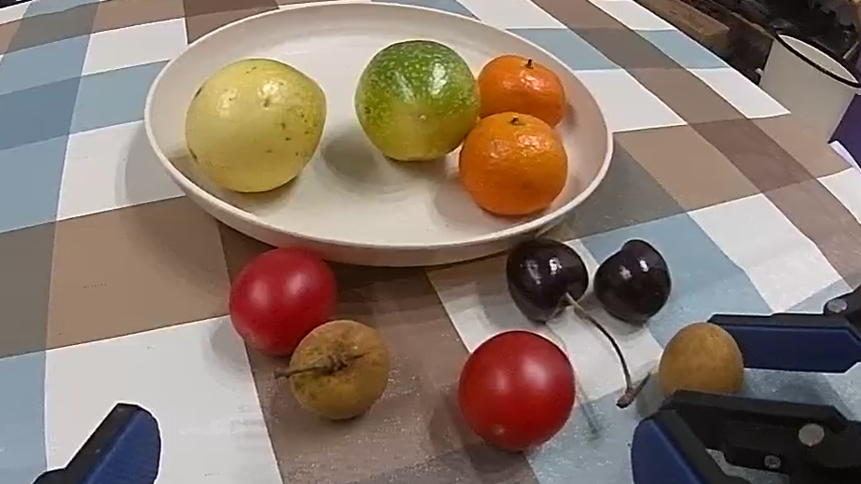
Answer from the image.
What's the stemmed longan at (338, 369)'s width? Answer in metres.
0.029 metres
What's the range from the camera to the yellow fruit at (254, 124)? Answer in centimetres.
21.6 centimetres
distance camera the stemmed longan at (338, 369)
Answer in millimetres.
163 millimetres
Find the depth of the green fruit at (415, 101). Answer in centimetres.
23.4 centimetres
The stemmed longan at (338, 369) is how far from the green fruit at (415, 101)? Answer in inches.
4.8 inches
